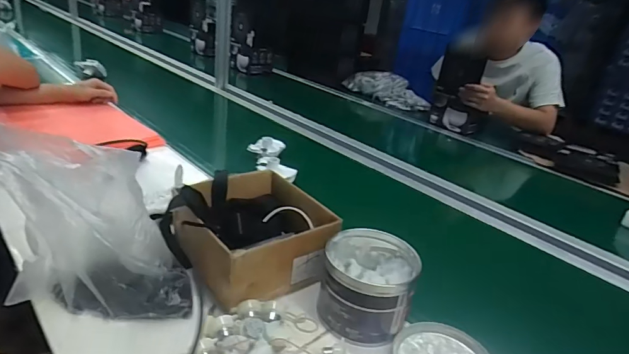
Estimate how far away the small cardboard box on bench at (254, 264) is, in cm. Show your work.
Endpoints: (214, 298), (341, 218)
True size ≈ 23.7 cm
Apparent size = √((341 − 214)² + (298 − 218)²) = 150 px
Focal length ≈ 410 px
Distance from the camera = focal length × true size / apparent size = 410 × 23.7 / 150 = 64.8 cm
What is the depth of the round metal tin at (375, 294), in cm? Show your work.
Endpoints: (367, 228), (367, 345)
True size ≈ 16.6 cm
Apparent size = 345 − 228 = 117 px
Distance from the camera = focal length × true size / apparent size = 410 × 16.6 / 117 = 58.2 cm
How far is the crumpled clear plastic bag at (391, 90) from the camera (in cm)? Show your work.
Endpoints: (350, 75), (430, 108)
True size ≈ 36.6 cm
Apparent size = √((430 − 350)² + (108 − 75)²) = 87 px
Distance from the camera = focal length × true size / apparent size = 410 × 36.6 / 87 = 172.5 cm
